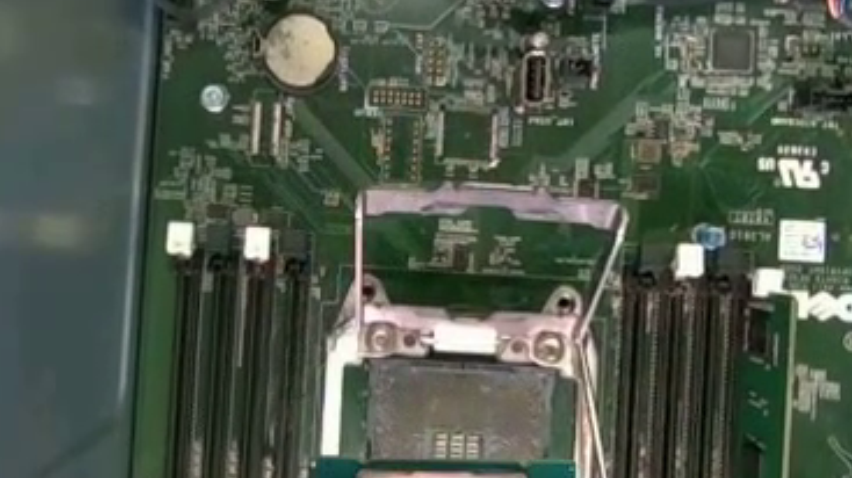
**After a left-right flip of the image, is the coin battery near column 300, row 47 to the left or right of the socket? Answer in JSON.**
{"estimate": "right"}

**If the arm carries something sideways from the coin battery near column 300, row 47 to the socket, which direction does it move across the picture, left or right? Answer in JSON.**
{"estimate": "right"}

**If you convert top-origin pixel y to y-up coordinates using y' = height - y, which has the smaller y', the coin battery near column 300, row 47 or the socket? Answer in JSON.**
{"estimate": "the socket"}

